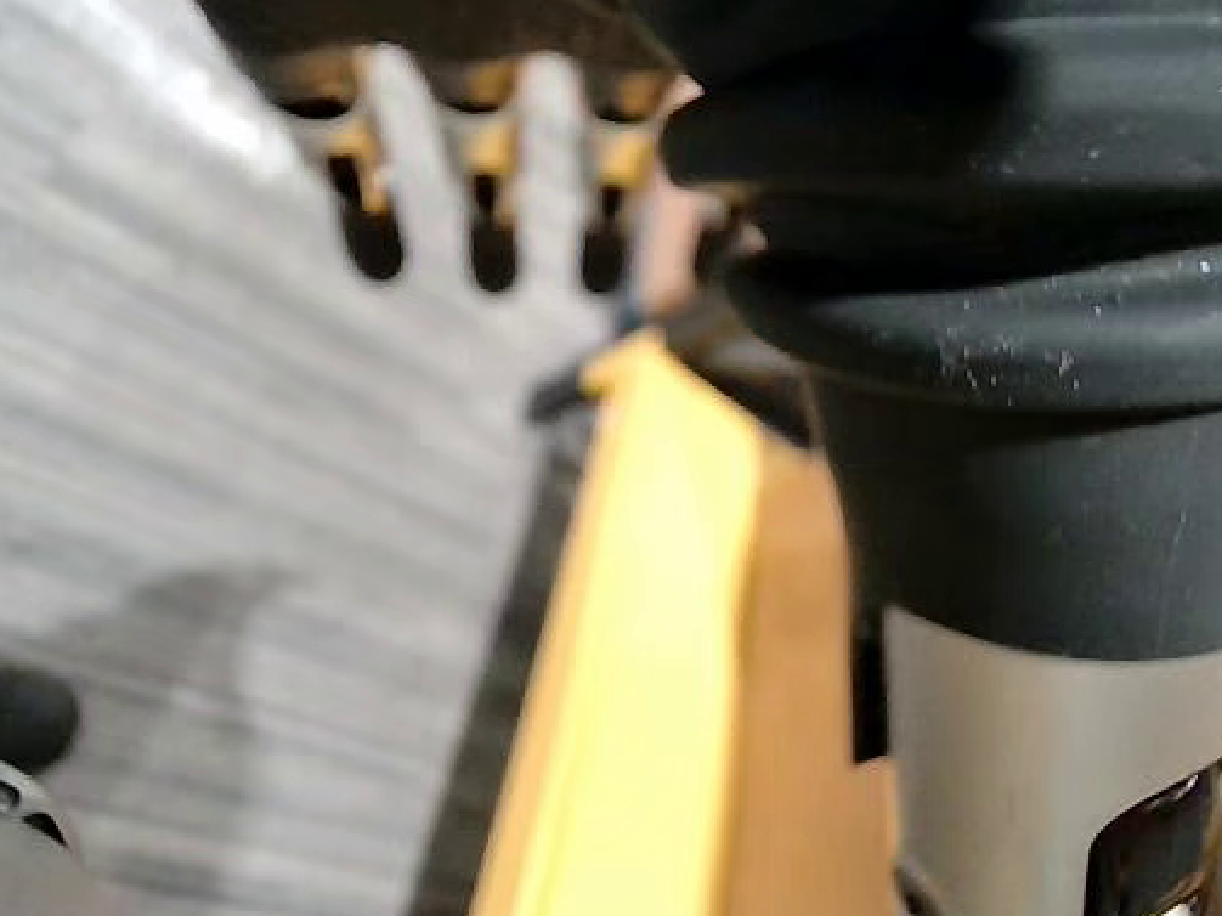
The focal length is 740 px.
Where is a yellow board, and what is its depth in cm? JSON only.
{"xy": [603, 868], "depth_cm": 48.9}
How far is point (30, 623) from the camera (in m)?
0.515
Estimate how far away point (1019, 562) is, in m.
0.057
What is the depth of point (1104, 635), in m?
0.055
